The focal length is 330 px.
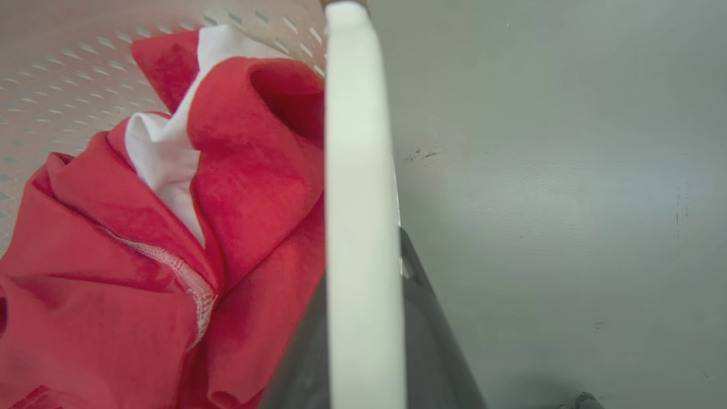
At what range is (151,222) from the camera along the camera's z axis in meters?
0.146

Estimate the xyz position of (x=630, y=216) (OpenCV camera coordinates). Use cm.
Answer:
(25.4, 1.1, 29.3)

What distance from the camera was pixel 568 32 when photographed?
12.67 inches

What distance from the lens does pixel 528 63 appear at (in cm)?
33.5

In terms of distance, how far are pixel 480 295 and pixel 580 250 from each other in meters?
0.107

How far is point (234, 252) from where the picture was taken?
0.150 m

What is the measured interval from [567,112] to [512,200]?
0.331 ft

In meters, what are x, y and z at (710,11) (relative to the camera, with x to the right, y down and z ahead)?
(0.318, -0.180, 0.276)

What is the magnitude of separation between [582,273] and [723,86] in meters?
0.210

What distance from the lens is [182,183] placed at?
0.499ft

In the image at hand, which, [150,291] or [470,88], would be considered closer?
[150,291]

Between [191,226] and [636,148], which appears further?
[636,148]

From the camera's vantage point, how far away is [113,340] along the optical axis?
0.414 ft

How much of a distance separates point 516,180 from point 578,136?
71 millimetres

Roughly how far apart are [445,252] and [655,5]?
1.023ft

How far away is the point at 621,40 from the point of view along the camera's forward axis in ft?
0.993

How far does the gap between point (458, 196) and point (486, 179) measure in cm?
3.3

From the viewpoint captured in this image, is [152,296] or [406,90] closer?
[152,296]

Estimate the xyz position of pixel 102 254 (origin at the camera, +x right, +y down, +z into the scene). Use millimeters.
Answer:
(-110, 21, 143)

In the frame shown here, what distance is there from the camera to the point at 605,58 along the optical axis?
0.307 m

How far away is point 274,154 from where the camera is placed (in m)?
0.137
